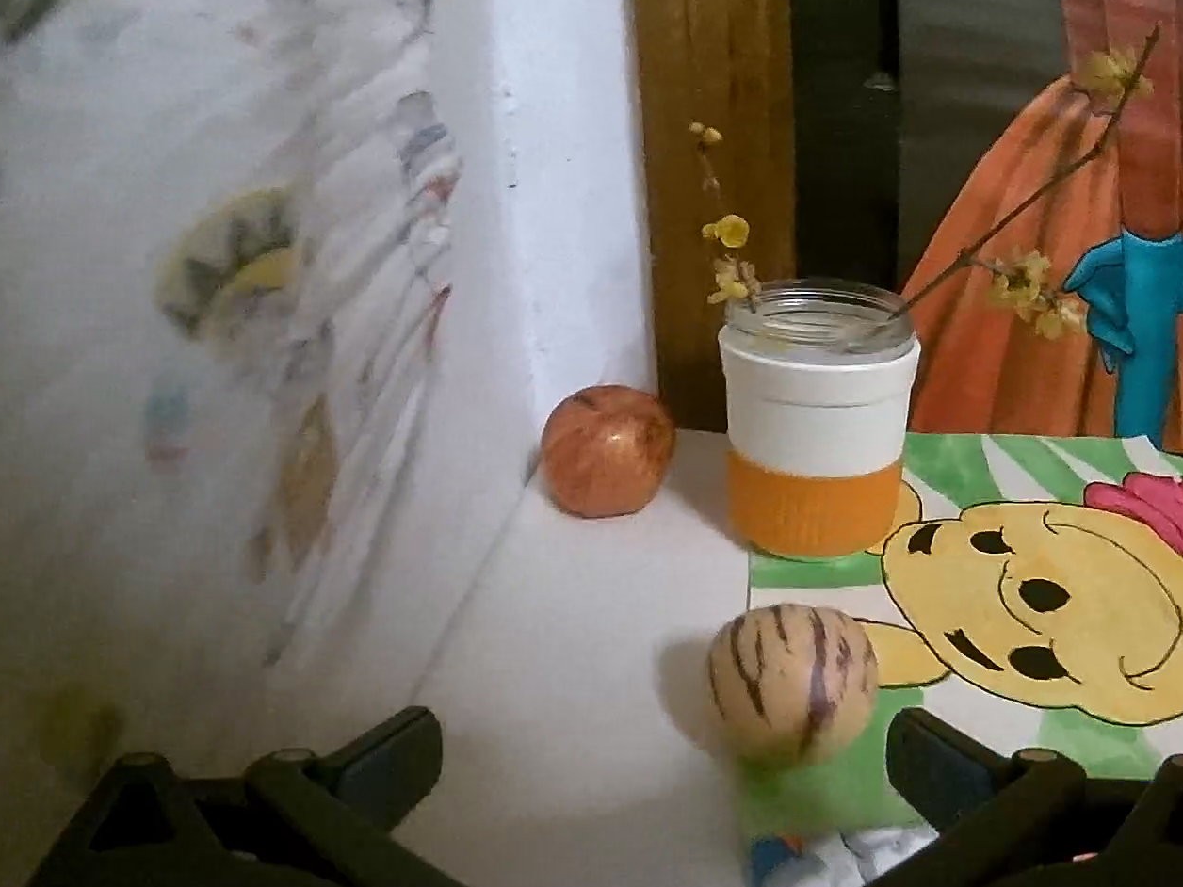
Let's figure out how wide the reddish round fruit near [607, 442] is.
6 centimetres

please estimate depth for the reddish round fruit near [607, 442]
31 centimetres

